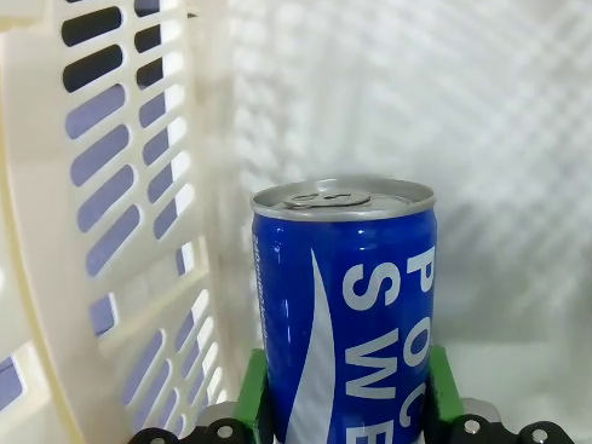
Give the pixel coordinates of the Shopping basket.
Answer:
[113, 194]

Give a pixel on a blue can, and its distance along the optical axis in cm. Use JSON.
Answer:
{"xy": [346, 350], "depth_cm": 10.3}

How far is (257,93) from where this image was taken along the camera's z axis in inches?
5.87

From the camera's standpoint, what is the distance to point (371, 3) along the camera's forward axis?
5.17 inches

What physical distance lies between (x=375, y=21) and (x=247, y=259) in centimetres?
9.8

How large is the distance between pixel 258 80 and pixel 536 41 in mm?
96

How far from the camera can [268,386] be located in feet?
0.404

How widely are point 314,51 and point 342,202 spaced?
0.062 metres

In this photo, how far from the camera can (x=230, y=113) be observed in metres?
0.153

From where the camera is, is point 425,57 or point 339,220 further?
point 425,57

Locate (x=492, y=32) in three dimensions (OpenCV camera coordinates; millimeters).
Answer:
(63, -63, 124)

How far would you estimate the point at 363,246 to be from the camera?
9.8cm

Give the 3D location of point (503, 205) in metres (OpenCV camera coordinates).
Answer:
(0.070, -0.006, 0.138)

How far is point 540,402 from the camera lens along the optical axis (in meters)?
0.151

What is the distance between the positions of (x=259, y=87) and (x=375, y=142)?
44 millimetres

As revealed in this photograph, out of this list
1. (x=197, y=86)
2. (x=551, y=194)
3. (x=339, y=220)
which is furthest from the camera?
(x=197, y=86)

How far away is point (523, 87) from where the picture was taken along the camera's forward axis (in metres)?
0.126

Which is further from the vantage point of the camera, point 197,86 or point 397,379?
point 197,86

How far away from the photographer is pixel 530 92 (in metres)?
0.126
